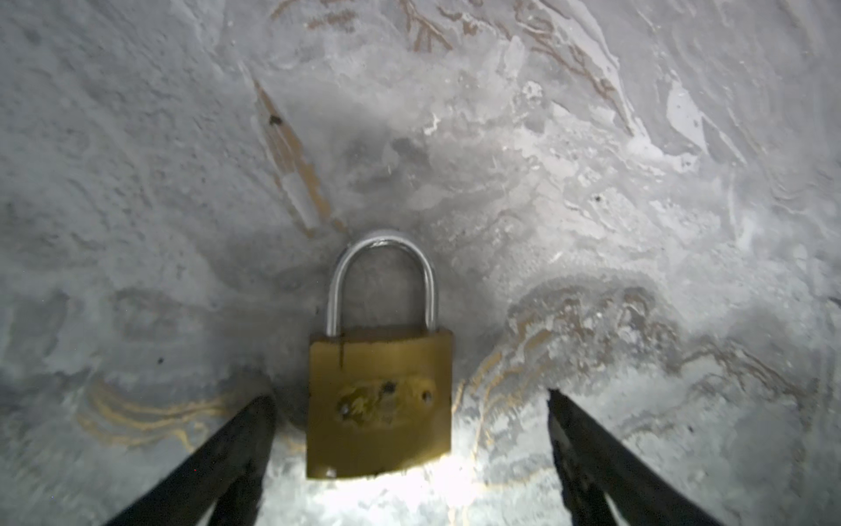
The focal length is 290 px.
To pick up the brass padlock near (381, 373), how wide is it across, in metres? approximately 0.047 metres
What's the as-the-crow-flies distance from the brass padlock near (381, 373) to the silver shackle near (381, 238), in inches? approximately 1.7 inches
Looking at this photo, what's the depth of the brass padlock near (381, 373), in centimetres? approximately 9.2 centimetres
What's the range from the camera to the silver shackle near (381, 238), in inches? approximately 4.2 inches
